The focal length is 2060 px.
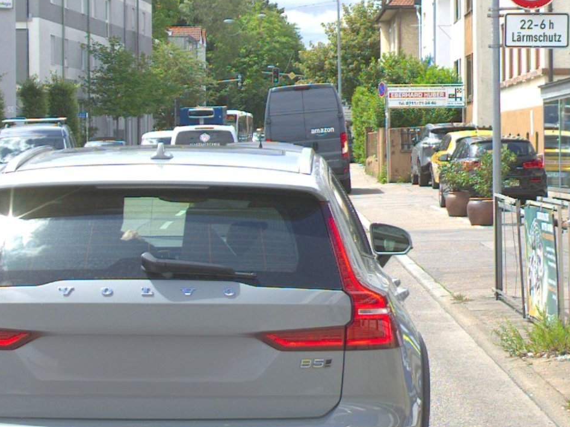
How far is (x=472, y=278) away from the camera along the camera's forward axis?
858 inches

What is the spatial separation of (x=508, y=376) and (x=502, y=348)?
1716 millimetres

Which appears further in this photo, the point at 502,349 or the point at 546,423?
the point at 502,349

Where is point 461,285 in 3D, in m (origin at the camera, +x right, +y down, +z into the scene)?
(1.79, 0.72, 20.93)

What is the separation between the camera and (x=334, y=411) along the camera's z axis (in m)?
6.23

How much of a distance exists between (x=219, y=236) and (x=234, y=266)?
0.13 meters

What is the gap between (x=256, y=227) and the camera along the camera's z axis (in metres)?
7.58

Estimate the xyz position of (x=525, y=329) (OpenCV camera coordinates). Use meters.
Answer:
(1.87, 0.90, 16.06)

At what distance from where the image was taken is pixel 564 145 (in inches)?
1687

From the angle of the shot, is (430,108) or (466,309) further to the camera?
(430,108)

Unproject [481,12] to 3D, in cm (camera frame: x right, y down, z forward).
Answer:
(645, -659, 6772)

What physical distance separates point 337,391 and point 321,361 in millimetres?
105

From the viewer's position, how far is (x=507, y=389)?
1265 cm

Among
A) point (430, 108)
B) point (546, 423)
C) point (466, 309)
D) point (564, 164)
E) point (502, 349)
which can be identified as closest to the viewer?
point (546, 423)

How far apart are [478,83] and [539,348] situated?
5078 centimetres

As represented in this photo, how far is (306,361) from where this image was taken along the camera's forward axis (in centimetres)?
630

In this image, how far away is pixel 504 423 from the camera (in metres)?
11.1

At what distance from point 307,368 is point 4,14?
67.6 m

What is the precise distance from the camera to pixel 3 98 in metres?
69.1

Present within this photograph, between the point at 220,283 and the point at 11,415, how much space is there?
5.58 feet

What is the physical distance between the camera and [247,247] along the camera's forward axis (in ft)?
26.6

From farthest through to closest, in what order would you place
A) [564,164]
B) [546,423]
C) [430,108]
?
1. [430,108]
2. [564,164]
3. [546,423]

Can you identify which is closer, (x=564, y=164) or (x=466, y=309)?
(x=466, y=309)
